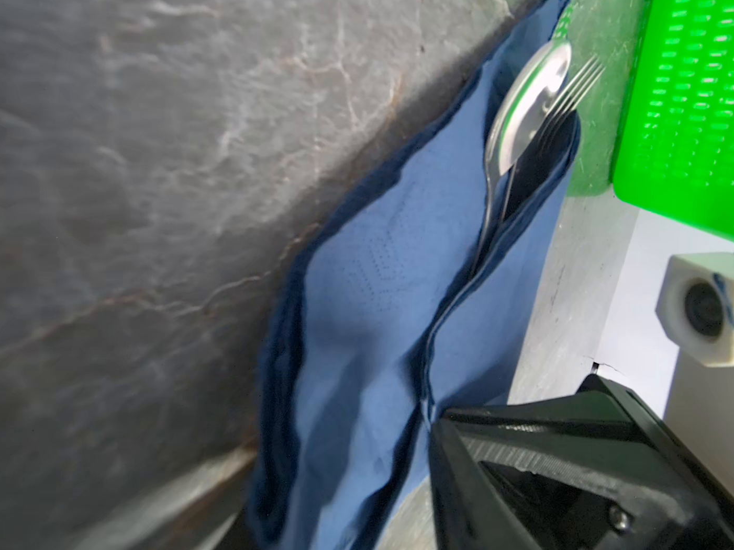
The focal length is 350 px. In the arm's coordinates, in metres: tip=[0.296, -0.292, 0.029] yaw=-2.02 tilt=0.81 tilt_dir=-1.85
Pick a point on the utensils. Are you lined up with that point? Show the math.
Utensils: at (529, 110)
Where the gripper would land if it went straight down: (345, 435)
Gap right in the image ≈ 0.081 m
Gap up in the image ≈ 0.079 m
Image right, in the arm's axes = (cos(yaw), sin(yaw)) = (cos(-2.02), sin(-2.02)) = (-0.434, -0.901)
Image up, in the arm's axes = (-sin(yaw), cos(yaw)) = (0.901, -0.434)
Move = gap right × image right + gap up × image up = 0.081 × (-0.434, -0.901) + 0.079 × (0.901, -0.434) = (0.036, -0.107) m
New position = tip + move = (0.296, -0.292) + (0.036, -0.107) = (0.332, -0.399) m
Distance to move = √(0.036² + (-0.107)²) = 0.113 m
Lined up (within 0.02 m)? 0.113 ≥ 0.02, so no
